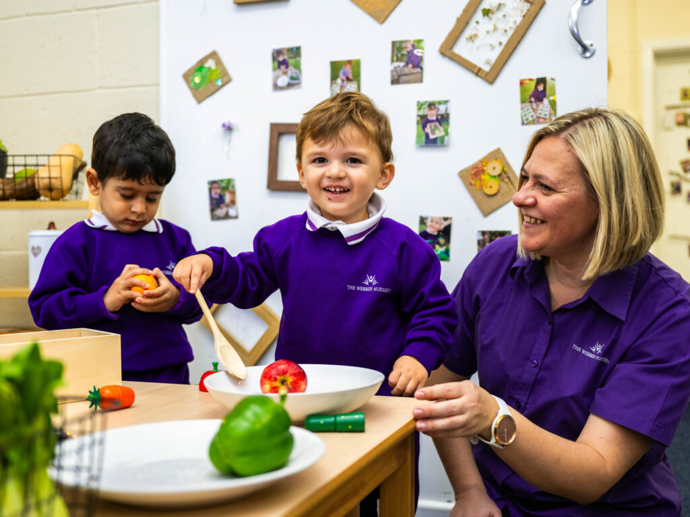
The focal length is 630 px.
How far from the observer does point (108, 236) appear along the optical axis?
151 cm

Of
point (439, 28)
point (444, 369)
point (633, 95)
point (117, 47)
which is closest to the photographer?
point (444, 369)

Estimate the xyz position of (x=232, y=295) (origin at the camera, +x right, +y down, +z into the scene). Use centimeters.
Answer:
(-23, 8, 129)

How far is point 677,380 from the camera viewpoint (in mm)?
1007

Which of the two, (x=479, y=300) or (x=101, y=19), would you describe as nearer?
(x=479, y=300)

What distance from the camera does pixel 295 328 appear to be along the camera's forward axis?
1298 millimetres

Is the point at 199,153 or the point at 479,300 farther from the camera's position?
the point at 199,153

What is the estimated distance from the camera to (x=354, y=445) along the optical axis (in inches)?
28.5

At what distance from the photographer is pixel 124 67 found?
218cm

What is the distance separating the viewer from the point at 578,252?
1184mm

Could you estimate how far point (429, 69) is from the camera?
180 cm

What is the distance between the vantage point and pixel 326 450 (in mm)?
705

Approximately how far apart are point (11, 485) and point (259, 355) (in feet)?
5.15

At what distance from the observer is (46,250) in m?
1.92

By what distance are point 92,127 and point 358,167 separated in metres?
1.33

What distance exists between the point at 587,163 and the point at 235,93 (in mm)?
1223

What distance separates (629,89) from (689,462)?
266 centimetres

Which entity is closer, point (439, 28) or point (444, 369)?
point (444, 369)

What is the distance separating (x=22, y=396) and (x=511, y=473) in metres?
0.94

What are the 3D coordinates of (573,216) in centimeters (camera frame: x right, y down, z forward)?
(42, -8, 114)

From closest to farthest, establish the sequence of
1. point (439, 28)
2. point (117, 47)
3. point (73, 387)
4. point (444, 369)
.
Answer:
1. point (73, 387)
2. point (444, 369)
3. point (439, 28)
4. point (117, 47)

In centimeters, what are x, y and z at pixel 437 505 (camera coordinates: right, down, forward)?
(26, 70, 179)

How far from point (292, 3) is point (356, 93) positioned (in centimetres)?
68
